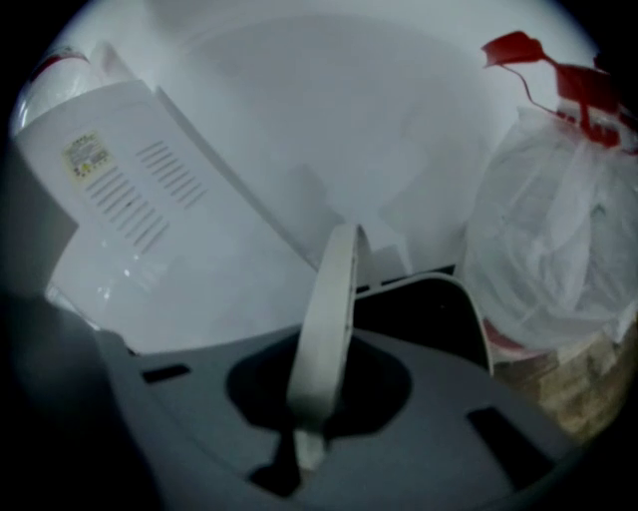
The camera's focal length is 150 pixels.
Which is the more faraway one, pixel [376, 183] or pixel [285, 129]?
pixel [376, 183]
What depth does the camera see pixel [320, 230] at? (Unit: centimetres) Number only.
29.9
Camera-wise, pixel [300, 138] or pixel [289, 191], which is closer?
pixel [300, 138]
how far away is pixel [320, 230] from pixel [285, 129]
(Unit: centimetres) Number only.
18.5
Would you say pixel [333, 158] or pixel [304, 270] is farther from the camera?
pixel [304, 270]
What's the straight distance from pixel [333, 158] over to pixel [300, 138]? (Unit: centimetres) Number only.
5.4
